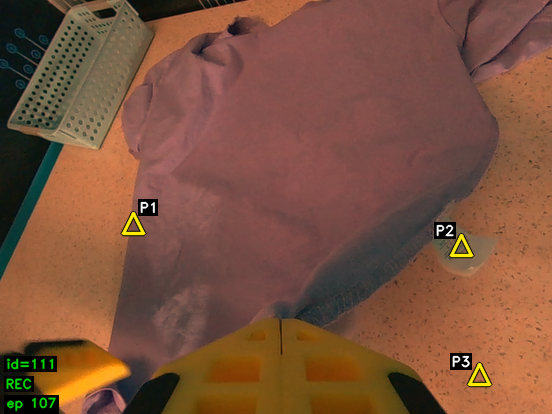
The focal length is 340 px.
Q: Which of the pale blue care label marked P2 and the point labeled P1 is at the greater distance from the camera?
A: the point labeled P1
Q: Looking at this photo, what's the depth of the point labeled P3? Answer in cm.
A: around 27.3 cm
